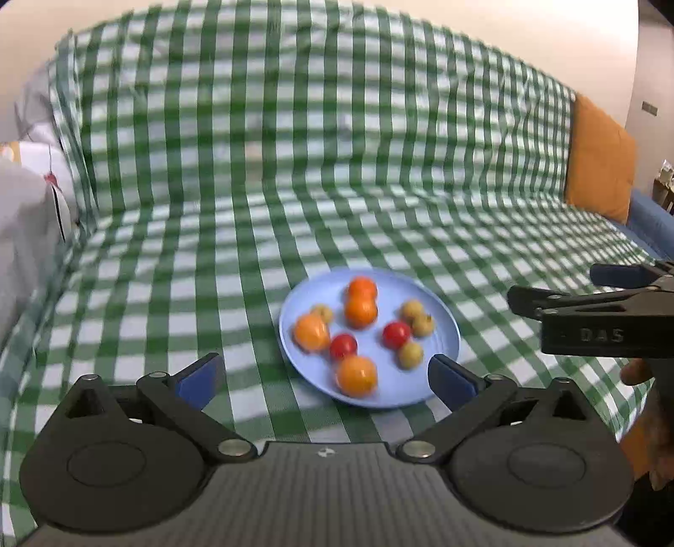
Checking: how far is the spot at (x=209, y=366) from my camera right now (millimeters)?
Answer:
approximately 120 mm
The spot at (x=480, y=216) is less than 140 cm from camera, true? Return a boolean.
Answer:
true
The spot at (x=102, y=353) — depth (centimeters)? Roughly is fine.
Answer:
approximately 27 cm
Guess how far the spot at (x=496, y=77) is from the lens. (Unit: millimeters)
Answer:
approximately 616 mm
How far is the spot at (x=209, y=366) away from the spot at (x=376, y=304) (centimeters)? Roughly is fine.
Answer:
approximately 28 cm
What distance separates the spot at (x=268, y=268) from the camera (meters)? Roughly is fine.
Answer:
approximately 0.42 m
